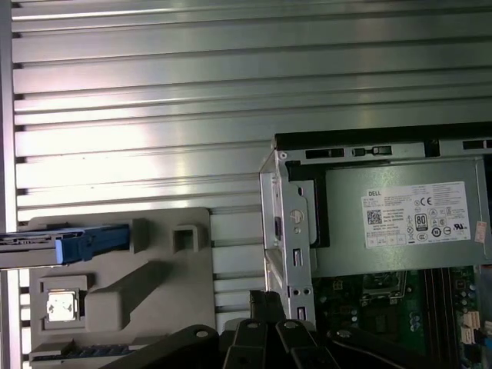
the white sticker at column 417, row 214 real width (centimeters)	4.3
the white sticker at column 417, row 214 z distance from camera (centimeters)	21.8
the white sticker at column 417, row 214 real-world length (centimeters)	7.7
